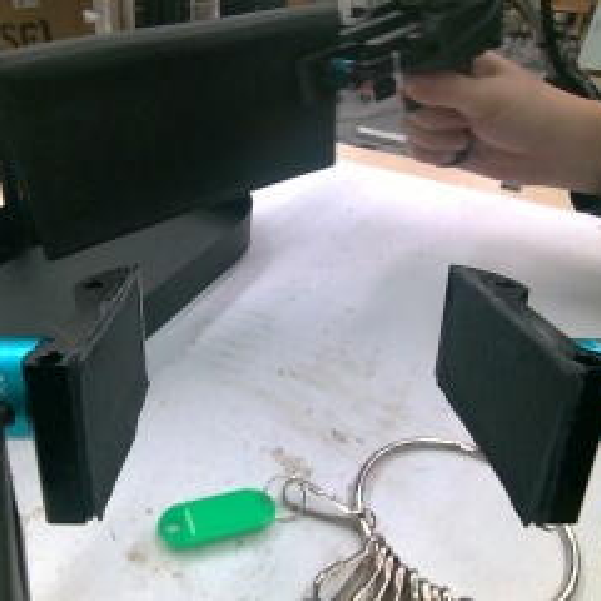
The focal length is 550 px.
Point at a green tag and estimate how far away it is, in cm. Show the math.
Pixel: (206, 519)
Edges: (159, 532), (273, 503)
Size in the image = √((273 − 159)² + (532 − 503)²) = 118 px
Physical size ≈ 4.7 cm
Depth = focal length × physical size / size in the image = 550 × 4.7 / 118 = 21.9 cm
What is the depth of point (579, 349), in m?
0.08
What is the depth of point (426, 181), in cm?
55.4
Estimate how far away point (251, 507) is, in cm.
22.2
